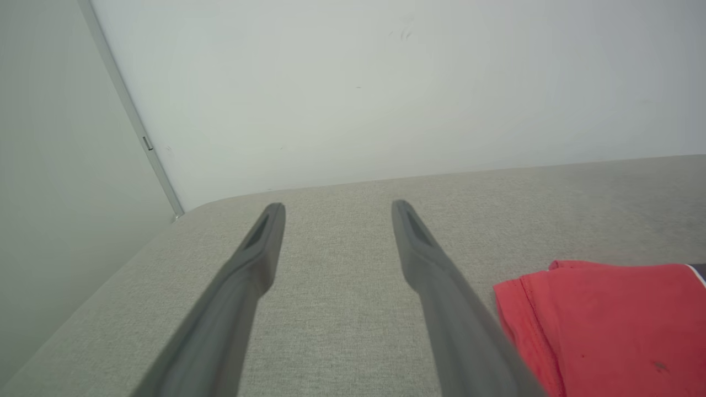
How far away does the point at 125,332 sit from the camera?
0.27 meters

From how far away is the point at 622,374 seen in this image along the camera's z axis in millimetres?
164

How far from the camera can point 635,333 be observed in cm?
18.0

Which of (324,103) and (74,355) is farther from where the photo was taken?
(324,103)

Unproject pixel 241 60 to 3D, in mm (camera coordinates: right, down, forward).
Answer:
(-254, -297, 608)

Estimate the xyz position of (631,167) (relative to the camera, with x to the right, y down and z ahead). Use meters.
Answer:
(0.468, -0.040, 0.438)

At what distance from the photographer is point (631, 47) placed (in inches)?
21.20

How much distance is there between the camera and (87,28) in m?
0.55

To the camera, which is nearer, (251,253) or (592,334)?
(251,253)

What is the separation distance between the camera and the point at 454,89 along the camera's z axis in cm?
60.5

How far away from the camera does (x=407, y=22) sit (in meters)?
0.55

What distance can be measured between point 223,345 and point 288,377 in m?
0.19

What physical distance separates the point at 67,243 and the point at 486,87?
0.92 meters

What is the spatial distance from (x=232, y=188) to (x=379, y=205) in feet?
1.69

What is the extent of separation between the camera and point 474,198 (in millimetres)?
399

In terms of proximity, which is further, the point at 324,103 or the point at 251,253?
the point at 324,103

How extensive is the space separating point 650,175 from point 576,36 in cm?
32.7

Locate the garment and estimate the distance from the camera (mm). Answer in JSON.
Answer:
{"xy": [606, 325], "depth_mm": 188}
